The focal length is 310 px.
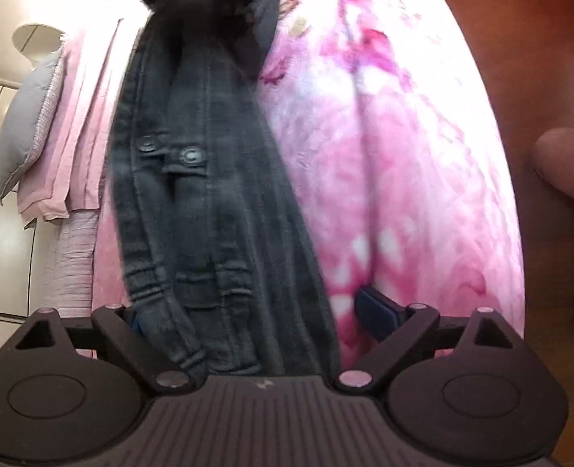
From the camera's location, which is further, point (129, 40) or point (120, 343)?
point (129, 40)

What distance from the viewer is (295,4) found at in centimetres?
20.3

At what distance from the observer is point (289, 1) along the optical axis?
205 mm

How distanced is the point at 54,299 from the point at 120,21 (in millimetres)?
901

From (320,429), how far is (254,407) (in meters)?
0.01

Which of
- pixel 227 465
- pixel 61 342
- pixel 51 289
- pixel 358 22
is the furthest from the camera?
pixel 51 289

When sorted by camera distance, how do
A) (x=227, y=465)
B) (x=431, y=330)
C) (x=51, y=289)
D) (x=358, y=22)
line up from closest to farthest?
(x=227, y=465) → (x=431, y=330) → (x=358, y=22) → (x=51, y=289)

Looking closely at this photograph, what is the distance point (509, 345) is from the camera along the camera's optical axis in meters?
0.07

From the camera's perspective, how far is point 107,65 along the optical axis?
2.456 feet

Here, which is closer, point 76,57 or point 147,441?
point 147,441

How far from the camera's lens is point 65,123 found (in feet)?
2.13

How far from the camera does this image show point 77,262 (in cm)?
63.8

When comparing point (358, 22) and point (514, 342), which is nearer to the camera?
point (514, 342)

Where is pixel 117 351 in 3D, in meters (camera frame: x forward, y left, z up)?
(0.068, 0.043, -0.031)

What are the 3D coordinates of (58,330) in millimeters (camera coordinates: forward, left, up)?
(67, 63, -28)

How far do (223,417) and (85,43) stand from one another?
1052 millimetres

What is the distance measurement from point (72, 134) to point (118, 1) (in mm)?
688

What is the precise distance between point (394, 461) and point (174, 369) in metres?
0.05

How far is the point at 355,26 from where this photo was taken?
0.603 ft

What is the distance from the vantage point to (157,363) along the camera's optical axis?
65 mm

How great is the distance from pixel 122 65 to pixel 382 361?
3.466ft

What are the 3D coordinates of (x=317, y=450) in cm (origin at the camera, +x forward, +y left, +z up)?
(4.4, -0.6, -3.7)

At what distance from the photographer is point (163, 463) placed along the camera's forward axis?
0.04 meters
